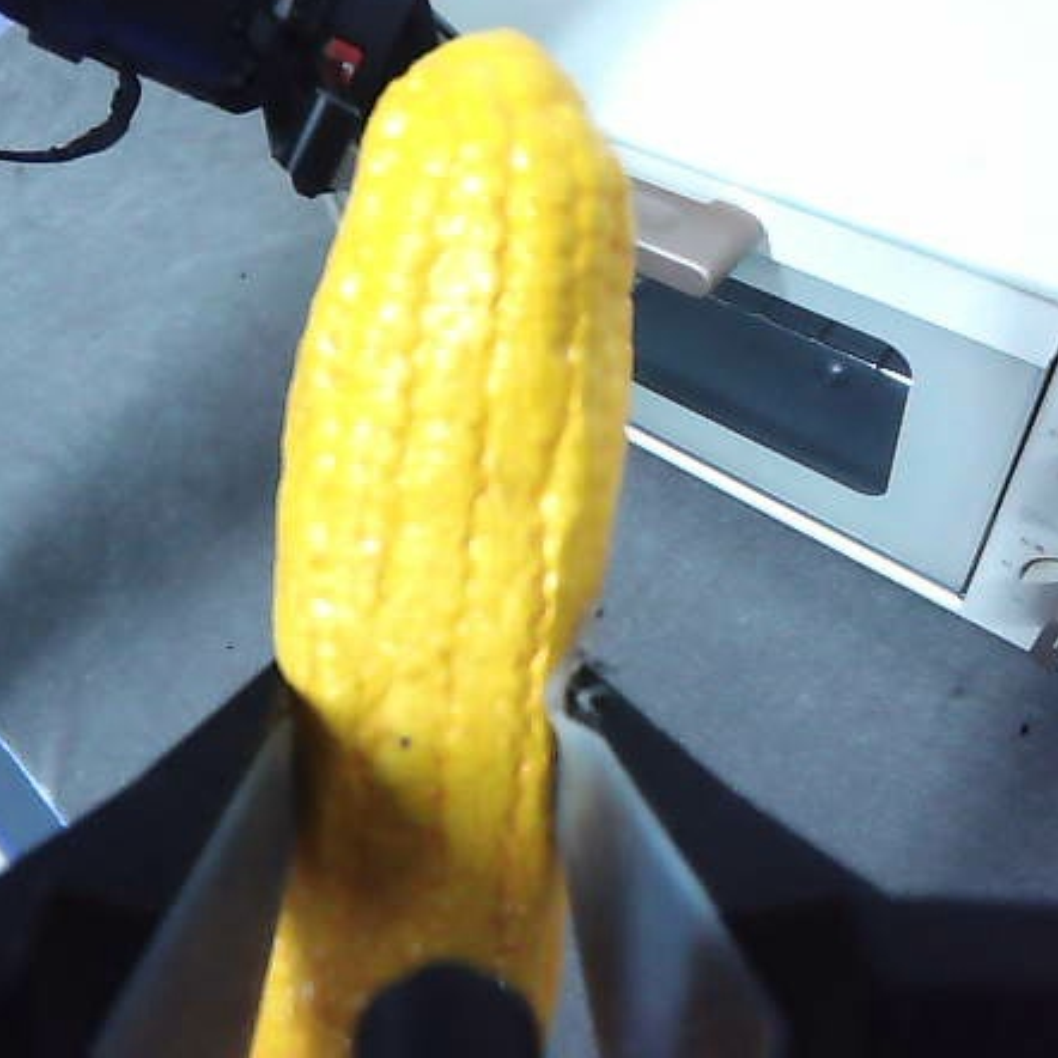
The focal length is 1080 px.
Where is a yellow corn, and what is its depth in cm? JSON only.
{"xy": [460, 388], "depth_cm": 10.8}
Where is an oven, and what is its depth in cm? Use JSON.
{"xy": [891, 125], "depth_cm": 28.8}
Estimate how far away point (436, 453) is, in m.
0.109
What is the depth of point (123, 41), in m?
0.332
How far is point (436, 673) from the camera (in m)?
0.112
